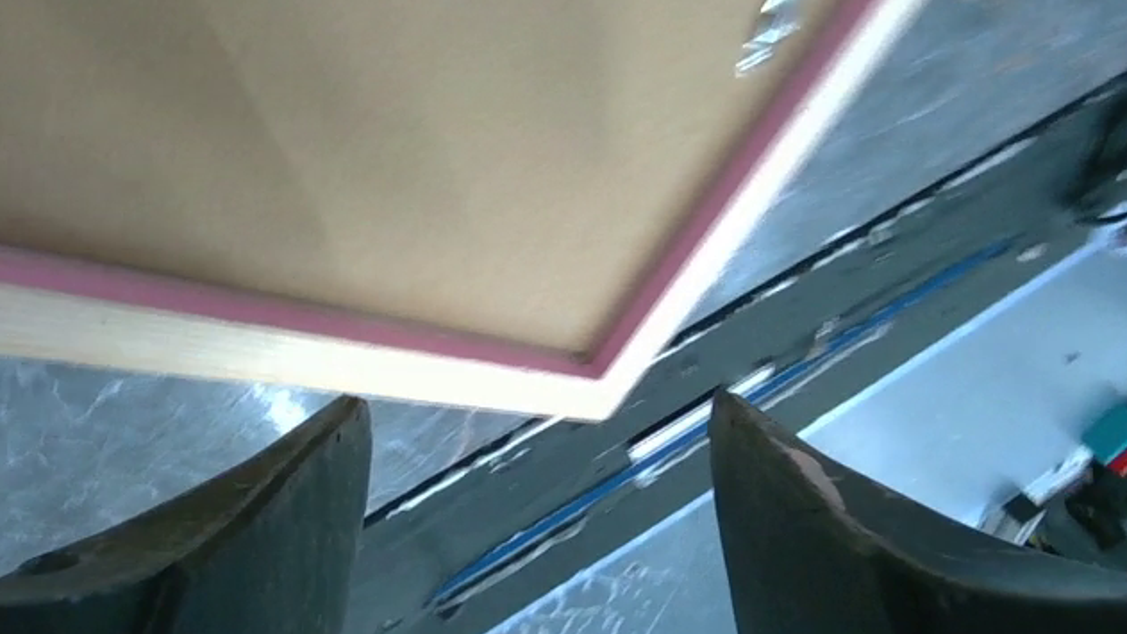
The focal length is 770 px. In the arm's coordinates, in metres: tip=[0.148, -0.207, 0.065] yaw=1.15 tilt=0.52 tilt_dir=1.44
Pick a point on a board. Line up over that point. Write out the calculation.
Board: pixel (333, 136)
Going straight down, the gripper lands at: (416, 233)
Error right in the picture: about -0.015 m
Error up in the picture: about 0.032 m
Picture right, in the arm's axes = (cos(yaw), sin(yaw)) = (cos(1.15), sin(1.15)) = (0.408, 0.913)
Picture up, in the arm's axes = (-sin(yaw), cos(yaw)) = (-0.913, 0.408)
Move = error right * picture right + error up * picture up = -0.015 * (0.408, 0.913) + 0.032 * (-0.913, 0.408) = (-0.035, -0.001) m
Target = tip + move = (0.148, -0.207) + (-0.035, -0.001) = (0.113, -0.208) m
Length of the move = sqrt((-0.035)^2 + (-0.001)^2) = 0.035 m
Lined up already (within 0.02 m)? 0.035 >= 0.02, so no
